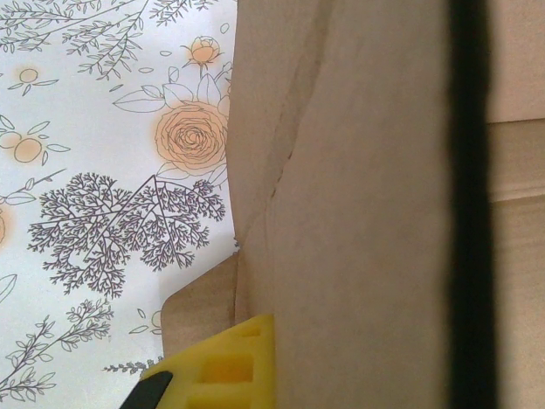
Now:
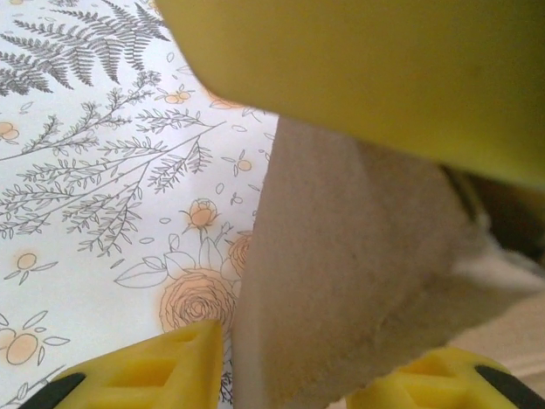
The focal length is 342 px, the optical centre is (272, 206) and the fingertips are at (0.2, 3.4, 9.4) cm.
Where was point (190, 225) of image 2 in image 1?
[191, 61]
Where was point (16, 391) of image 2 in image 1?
[23, 184]
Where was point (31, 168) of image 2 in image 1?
out of view
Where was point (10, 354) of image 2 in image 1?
[17, 153]
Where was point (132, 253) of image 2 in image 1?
[131, 80]
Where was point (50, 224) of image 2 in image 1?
[50, 43]
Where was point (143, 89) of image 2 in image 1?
out of view
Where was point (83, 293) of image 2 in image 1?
[83, 110]
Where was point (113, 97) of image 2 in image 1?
out of view
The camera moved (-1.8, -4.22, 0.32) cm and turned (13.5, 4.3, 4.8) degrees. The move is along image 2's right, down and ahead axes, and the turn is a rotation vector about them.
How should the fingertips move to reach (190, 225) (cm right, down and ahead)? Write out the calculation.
Match in image 1: (191, 61)
Lens distortion: small
Corrected for the turn = (191, 61) rotated by (-13.5, -4.3, -4.8) degrees = (161, 155)
Parallax in y = 155 − 225 = -70 px
Pixels from centre = 155 − 206 = -51 px
Depth = (focal length × move down − pixels from centre × move ahead) ÷ parallax = (342 × (-4.22) − (-51) × 0.32) ÷ (-70) = (-1443.24 − (-16.32)) ÷ (-70) = -1426.92 ÷ (-70) = 20.4 cm
Right of the camera = (x − centre x) × depth ÷ focal length = (190 − 272) × 20.4 ÷ 342 = -4.9 cm
Down from the camera = (y − centre y) × depth ÷ focal length = (225 − 206) × 20.4 ÷ 342 = 1.1 cm
Offset = (right, down, depth) − fingertips = (-4.9, 1.1, 20.4) − (0.2, 3.4, 9.4) = (-5.1, -2.3, 11.0) cm
Would the fingertips close on that exact spot? no
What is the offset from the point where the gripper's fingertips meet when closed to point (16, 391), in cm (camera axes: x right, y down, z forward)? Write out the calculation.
Match in image 1: (23, 184)
Lens distortion: small
Corrected for the turn = (23, 184) rotated by (-13.5, -4.3, -4.8) degrees = (-22, 290)
Parallax in y = 290 − 391 = -101 px
Pixels from centre = 290 − 206 = 84 px
Depth = (focal length × move down − pixels from centre × move ahead) ÷ parallax = (342 × (-4.22) − 84 × 0.32) ÷ (-101) = (-1443.24 − 26.88) ÷ (-101) = -1470.12 ÷ (-101) = 14.6 cm
Right of the camera ≈ -11.1 cm
Down from the camera ≈ 8.0 cm
Offset = (right, down, depth) − fingertips = (-11.1, 8.0, 14.6) − (0.2, 3.4, 9.4) = (-11.3, 4.6, 5.2) cm
Would the fingertips close on that exact spot? no
